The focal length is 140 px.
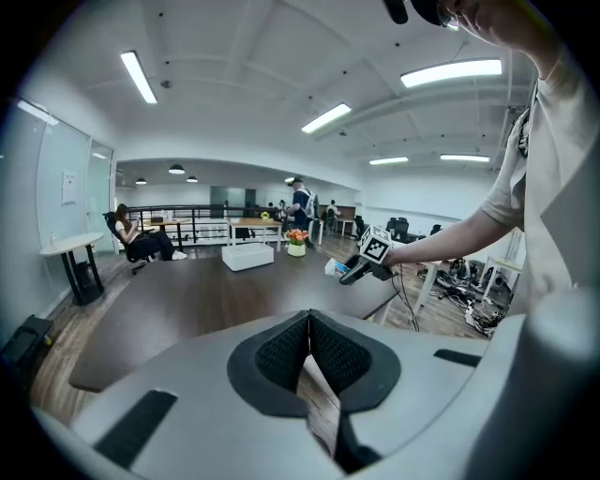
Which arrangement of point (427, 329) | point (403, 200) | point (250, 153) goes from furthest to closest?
point (403, 200)
point (250, 153)
point (427, 329)

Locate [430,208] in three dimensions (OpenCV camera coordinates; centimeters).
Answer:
(415.0, -111.6, 381.6)

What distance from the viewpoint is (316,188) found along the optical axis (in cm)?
658.1

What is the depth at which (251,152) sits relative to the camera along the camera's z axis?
10.690 feet

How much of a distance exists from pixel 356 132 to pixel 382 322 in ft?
15.070

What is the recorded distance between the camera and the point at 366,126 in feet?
9.803

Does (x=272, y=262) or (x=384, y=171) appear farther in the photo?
(x=384, y=171)

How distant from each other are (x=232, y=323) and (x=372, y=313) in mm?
483

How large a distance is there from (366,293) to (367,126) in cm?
426.4

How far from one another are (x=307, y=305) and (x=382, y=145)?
5.253m

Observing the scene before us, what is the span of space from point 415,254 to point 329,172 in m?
5.111

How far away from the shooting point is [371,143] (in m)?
3.748

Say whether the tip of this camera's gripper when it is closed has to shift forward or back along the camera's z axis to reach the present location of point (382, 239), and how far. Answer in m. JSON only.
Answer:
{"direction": "forward", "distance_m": 0.223}

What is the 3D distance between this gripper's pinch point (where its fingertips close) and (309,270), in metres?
0.712

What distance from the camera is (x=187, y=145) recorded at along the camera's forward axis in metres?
2.350

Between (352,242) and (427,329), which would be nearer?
(427,329)

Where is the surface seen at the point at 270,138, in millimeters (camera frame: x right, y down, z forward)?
(-999, -2876, 3379)

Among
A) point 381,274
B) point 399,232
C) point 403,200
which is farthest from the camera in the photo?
point 403,200

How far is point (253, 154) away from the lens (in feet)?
10.851

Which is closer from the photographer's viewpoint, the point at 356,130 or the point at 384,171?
the point at 356,130

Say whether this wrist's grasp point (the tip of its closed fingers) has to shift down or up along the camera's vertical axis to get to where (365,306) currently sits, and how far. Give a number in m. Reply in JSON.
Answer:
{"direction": "down", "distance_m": 0.197}

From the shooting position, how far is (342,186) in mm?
5291

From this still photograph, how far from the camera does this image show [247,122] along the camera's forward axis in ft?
9.395

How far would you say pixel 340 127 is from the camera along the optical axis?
3128mm

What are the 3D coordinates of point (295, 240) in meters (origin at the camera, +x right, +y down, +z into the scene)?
(-0.076, -0.010, 0.999)

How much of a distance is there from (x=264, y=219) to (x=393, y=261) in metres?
2.986

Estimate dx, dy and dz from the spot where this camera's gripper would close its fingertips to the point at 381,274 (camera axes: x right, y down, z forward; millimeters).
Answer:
(207, 40, 270)
